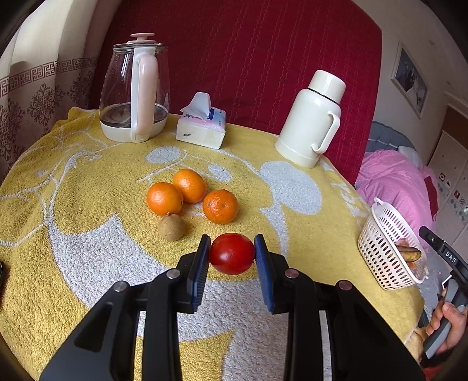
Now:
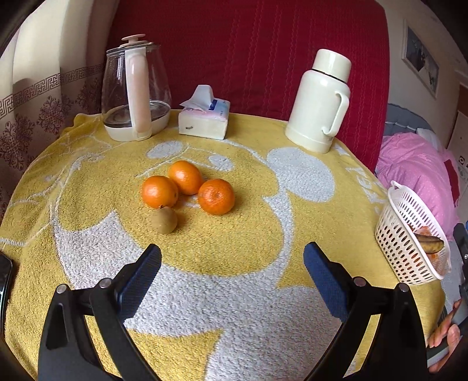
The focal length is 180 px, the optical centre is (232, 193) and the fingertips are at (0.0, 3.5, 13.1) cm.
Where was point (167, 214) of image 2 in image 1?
[177, 222]
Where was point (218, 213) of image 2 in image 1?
[221, 222]
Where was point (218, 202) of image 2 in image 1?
[223, 212]
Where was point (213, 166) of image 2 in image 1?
[213, 176]
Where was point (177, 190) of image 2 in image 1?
[182, 198]
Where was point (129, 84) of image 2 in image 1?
[136, 84]
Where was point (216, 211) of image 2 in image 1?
[221, 220]
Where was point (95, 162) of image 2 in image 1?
[92, 161]
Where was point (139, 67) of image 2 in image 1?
[150, 67]
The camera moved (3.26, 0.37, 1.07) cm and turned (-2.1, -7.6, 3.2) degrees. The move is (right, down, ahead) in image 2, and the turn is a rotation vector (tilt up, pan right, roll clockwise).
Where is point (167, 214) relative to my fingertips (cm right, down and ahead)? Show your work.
In image 1: (177, 222)
Lens distortion: small
With the camera's turn undone = (177, 222) rotated by (2.1, 7.6, -3.2) degrees = (204, 217)
Parallax in x = 204 - 167 = 37 px
Pixels from centre = 204 - 232 = -28 px
Depth = (focal length * move right - pixels from centre * move ahead) / parallax = (180 * 3.26 - (-28) * 1.07) / 37 = (586.8 - (-29.96)) / 37 = 616.76 / 37 = 16.7 cm
Right of the camera: about -6.3 cm
Down from the camera: about 2.1 cm
Offset = (right, down, depth) - fingertips = (-6.3, 2.1, 16.7) - (0.0, 3.5, 13.1) = (-6.3, -1.4, 3.6) cm
Would closing now pinch that exact spot? no
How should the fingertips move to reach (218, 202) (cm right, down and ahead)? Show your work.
In image 1: (223, 212)
Lens distortion: small
With the camera's turn undone = (223, 212) rotated by (2.1, 7.6, -3.2) degrees = (248, 205)
Parallax in x = 248 - 218 = 30 px
Pixels from centre = 248 - 232 = 16 px
Depth = (focal length * move right - pixels from centre * move ahead) / parallax = (180 * 3.26 - 16 * 1.07) / 30 = (586.8 - 17.12) / 30 = 569.68 / 30 = 19.0 cm
Right of the camera = (x - centre x) * depth / focal length = (218 - 232) * 19.0 / 180 = -1.5 cm
Down from the camera = (y - centre y) * depth / focal length = (202 - 193) * 19.0 / 180 = 0.9 cm
Offset = (right, down, depth) - fingertips = (-1.5, 0.9, 19.0) - (0.0, 3.5, 13.1) = (-1.5, -2.6, 5.9) cm
Would closing now pinch that exact spot? no
